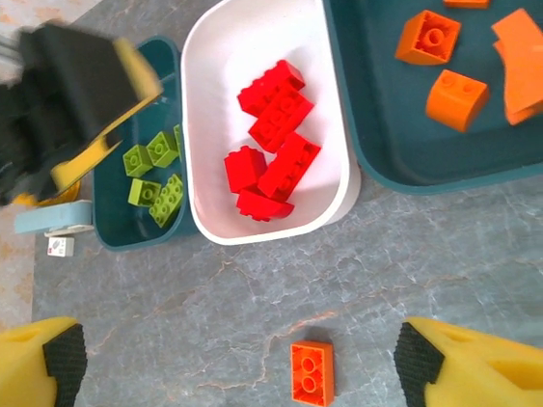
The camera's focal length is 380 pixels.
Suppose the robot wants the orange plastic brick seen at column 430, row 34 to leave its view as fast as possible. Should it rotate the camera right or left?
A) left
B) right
A)
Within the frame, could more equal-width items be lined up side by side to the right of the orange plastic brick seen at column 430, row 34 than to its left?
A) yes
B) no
B)
